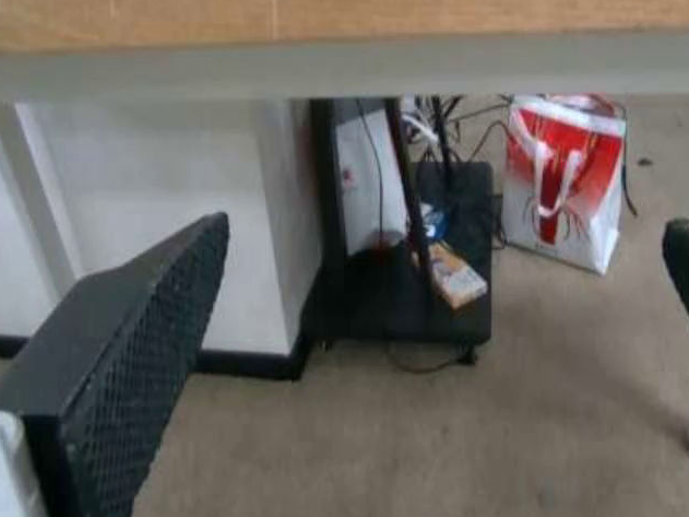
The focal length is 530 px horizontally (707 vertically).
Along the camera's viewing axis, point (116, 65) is 218 mm out.
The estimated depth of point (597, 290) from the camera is 1249 mm.
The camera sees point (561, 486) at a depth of 893 mm.
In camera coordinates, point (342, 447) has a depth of 1028 mm.
